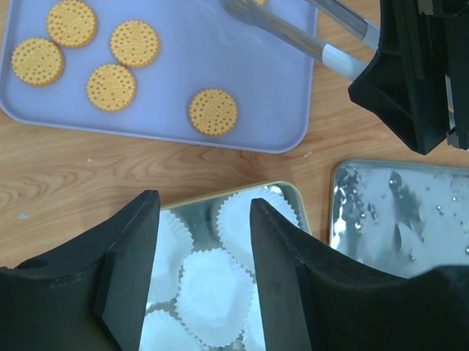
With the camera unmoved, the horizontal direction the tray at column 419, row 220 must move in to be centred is left.
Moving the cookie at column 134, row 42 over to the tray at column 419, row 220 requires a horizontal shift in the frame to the right.
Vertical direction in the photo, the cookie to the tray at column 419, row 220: down.
